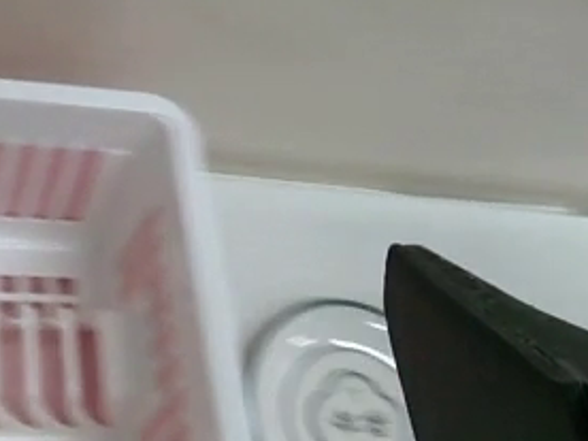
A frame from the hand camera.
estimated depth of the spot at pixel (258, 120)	26.1 in
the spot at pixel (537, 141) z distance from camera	29.9 in
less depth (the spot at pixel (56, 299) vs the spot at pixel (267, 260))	the spot at pixel (56, 299)
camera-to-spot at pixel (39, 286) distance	21.9 in
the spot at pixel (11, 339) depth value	20.7 in
